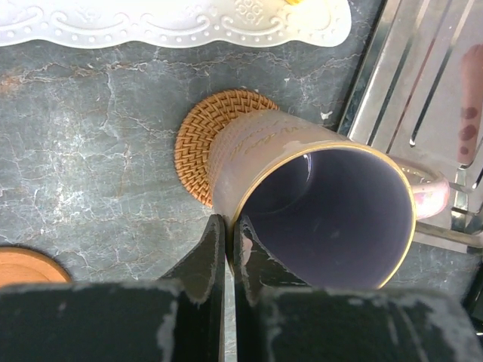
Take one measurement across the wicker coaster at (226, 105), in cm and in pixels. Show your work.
Actual size ≈ 8.6 cm
Edge pixels: (183, 183), (247, 91)
Size in pixels = √((247 − 183)² + (183 − 91)²) = 112 px
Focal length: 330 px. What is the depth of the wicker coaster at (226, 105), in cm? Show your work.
Distance from the camera = focal length × actual size / size in pixels = 330 × 8.6 / 112 = 25.3 cm
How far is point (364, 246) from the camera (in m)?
0.166
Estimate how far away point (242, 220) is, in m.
0.135
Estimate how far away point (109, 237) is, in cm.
25.5
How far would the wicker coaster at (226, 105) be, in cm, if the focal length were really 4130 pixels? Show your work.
Distance from the camera = focal length × actual size / size in pixels = 4130 × 8.6 / 112 = 317.1 cm
